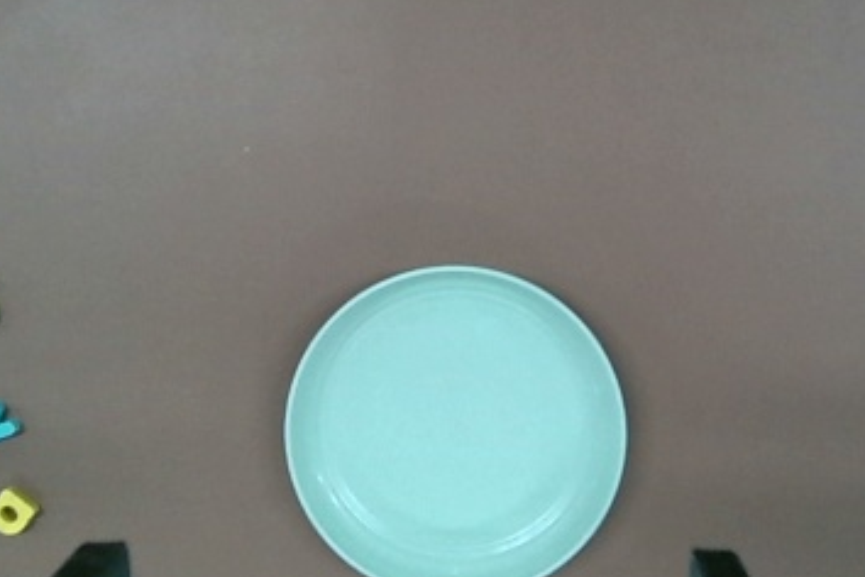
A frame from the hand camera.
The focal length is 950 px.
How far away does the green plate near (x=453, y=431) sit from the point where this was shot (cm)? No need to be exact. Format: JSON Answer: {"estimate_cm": 57}
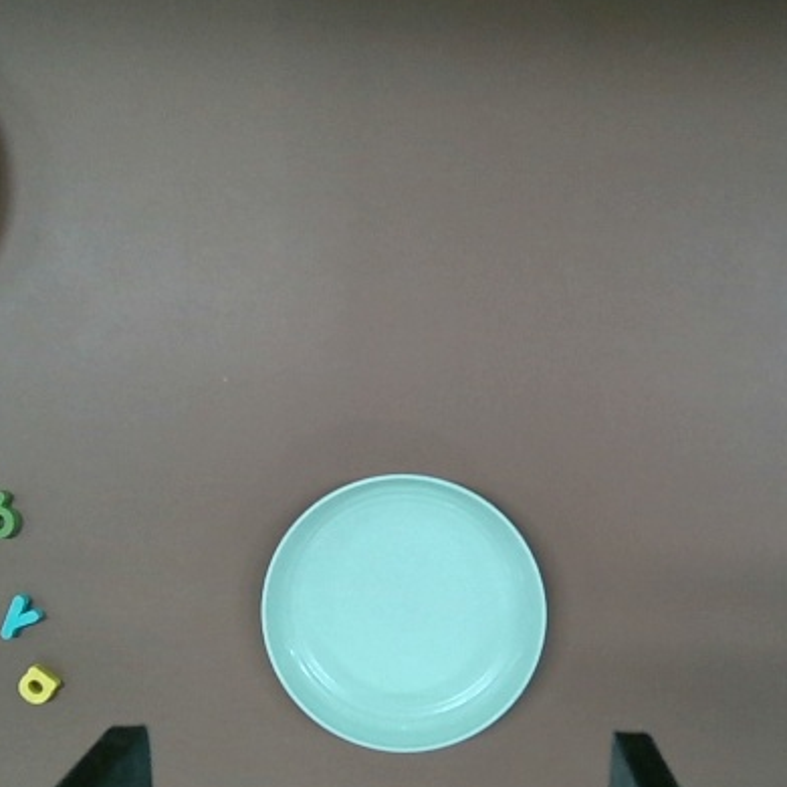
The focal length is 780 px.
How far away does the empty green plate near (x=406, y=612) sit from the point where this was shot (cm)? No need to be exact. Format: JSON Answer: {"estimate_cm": 56}
